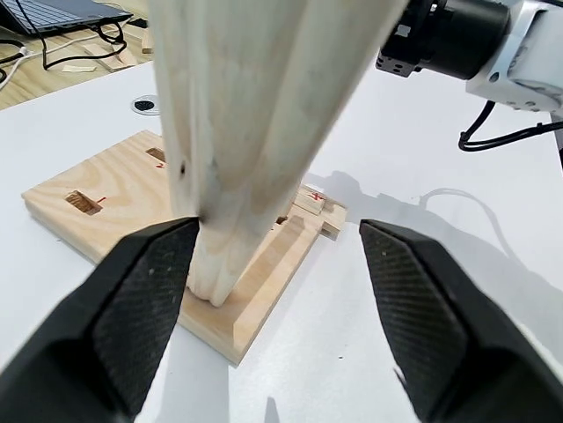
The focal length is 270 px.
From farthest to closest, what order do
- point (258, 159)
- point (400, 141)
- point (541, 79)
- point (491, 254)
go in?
point (400, 141)
point (491, 254)
point (541, 79)
point (258, 159)

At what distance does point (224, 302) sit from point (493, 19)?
0.263 meters

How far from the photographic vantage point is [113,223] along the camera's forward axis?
0.724ft

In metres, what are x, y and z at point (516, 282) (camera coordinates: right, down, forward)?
(0.238, 0.064, 0.267)

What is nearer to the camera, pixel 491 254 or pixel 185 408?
pixel 185 408

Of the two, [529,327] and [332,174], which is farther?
[332,174]

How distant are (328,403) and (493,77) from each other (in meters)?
0.250

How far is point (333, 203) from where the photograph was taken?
0.950ft

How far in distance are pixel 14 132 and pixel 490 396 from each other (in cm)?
46.4

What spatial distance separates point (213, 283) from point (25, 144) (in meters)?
0.319

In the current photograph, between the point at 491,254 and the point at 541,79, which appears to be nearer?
the point at 541,79

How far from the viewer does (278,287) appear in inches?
8.25

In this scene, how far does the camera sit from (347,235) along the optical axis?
28.0 centimetres

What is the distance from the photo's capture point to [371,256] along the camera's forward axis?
0.091m

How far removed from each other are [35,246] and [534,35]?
39.2cm

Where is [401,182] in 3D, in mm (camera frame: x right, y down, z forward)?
(160, -46, 349)

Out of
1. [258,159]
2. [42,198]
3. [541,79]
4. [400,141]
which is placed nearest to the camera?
[258,159]

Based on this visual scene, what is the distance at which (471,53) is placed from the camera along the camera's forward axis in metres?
0.184

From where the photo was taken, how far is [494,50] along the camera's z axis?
0.177 m

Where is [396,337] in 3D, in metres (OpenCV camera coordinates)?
(0.032, 0.033, 0.074)

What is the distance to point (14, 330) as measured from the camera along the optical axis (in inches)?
6.98

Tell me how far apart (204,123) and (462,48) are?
0.673 feet

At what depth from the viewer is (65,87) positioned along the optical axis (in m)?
0.410
